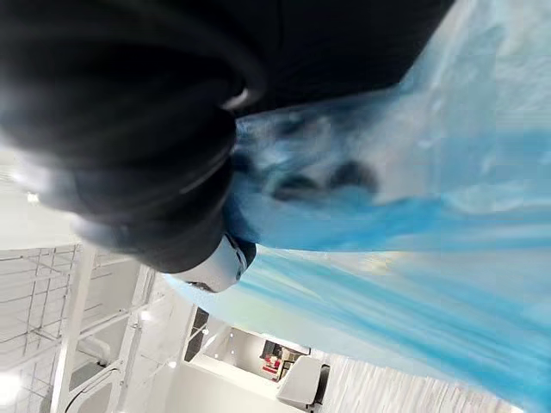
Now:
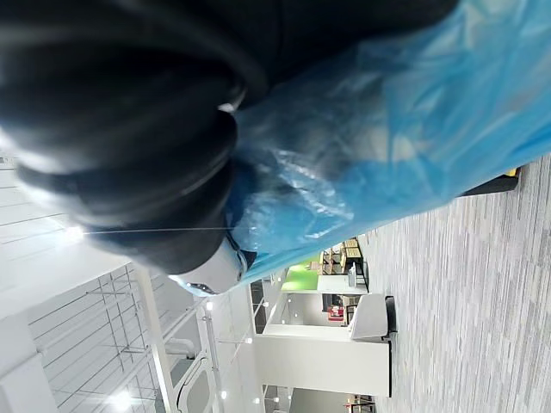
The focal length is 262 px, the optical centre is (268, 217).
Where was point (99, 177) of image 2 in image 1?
on the gripper
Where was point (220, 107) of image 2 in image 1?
on the gripper
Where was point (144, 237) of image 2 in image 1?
on the gripper
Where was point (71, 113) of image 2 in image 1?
on the gripper
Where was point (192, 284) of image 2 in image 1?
on the gripper
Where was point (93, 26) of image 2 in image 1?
on the gripper
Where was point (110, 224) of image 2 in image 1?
on the gripper
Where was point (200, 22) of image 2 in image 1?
on the gripper
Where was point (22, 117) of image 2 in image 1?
on the gripper
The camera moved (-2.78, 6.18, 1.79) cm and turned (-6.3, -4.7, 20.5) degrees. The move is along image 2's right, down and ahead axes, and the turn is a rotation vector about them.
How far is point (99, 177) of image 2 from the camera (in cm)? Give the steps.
Match in image 1: it moves with the camera, so can't triangulate
Estimated depth ≈ 4.2 cm
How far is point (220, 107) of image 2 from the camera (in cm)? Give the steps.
Match in image 1: it moves with the camera, so can't triangulate
Estimated depth ≈ 4.4 cm
